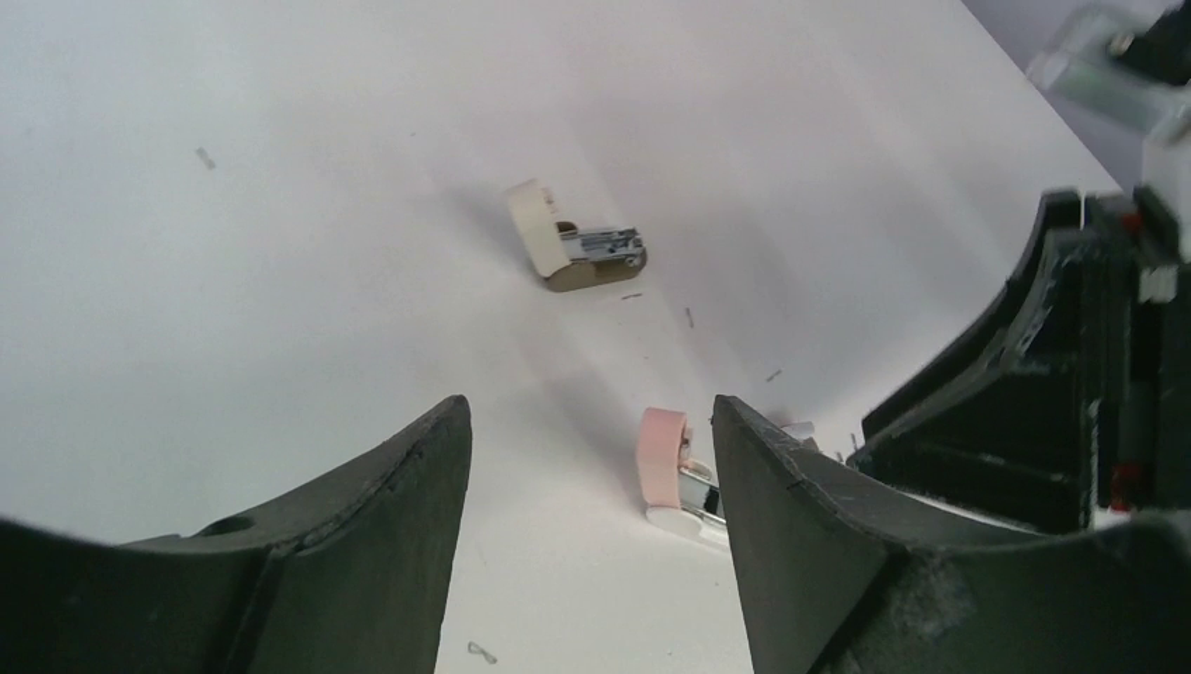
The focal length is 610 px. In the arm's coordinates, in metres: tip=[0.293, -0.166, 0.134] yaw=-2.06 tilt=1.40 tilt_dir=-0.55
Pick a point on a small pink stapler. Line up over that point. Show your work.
Small pink stapler: at (684, 509)
Going straight down, the gripper lands at: (496, 521)
Gap right in the picture ≈ 0.079 m
Gap up in the picture ≈ 0.007 m
Picture right, in the arm's axes = (cos(yaw), sin(yaw)) = (cos(-2.06), sin(-2.06)) = (-0.470, -0.883)
Picture up, in the arm's axes = (-sin(yaw), cos(yaw)) = (0.883, -0.470)
Move = gap right × picture right + gap up × picture up = 0.079 × (-0.470, -0.883) + 0.007 × (0.883, -0.470) = (-0.031, -0.073) m
New position = tip + move = (0.293, -0.166) + (-0.031, -0.073) = (0.262, -0.239) m
Length of the move = √((-0.031)² + (-0.073)²) = 0.079 m
Lined up before moving (within 0.02 m)? 0.079 ≥ 0.02, so no
